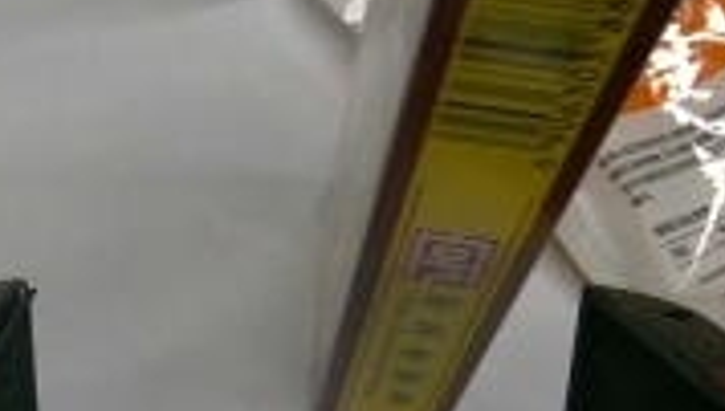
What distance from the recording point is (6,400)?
0.272 feet

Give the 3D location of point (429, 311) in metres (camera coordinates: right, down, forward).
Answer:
(0.009, 0.016, 0.132)

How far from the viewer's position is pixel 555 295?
0.621ft

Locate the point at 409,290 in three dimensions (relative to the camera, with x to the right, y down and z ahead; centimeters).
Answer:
(0.6, 1.2, 12.9)

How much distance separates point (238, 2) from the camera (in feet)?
0.760

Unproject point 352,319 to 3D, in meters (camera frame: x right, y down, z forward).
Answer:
(-0.002, 0.017, 0.135)

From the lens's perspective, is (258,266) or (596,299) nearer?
(596,299)

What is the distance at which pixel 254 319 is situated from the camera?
0.171m

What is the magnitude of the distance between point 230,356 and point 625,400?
0.089 m

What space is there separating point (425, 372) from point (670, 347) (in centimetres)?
6.1

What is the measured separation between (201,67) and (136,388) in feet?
0.289

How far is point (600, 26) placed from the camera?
97 mm

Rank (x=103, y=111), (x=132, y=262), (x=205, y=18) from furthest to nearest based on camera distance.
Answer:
(x=205, y=18) → (x=103, y=111) → (x=132, y=262)

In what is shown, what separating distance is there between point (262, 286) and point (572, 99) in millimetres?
89

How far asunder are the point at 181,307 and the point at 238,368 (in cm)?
1.7

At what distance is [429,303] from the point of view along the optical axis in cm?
13.1

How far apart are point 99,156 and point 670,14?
128 mm

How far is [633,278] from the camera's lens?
0.186m

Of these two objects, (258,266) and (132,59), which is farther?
(132,59)

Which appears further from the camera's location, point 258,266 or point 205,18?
point 205,18

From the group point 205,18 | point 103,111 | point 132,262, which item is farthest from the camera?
point 205,18

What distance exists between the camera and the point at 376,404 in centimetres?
15.3

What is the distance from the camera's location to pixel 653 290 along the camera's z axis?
0.184 metres
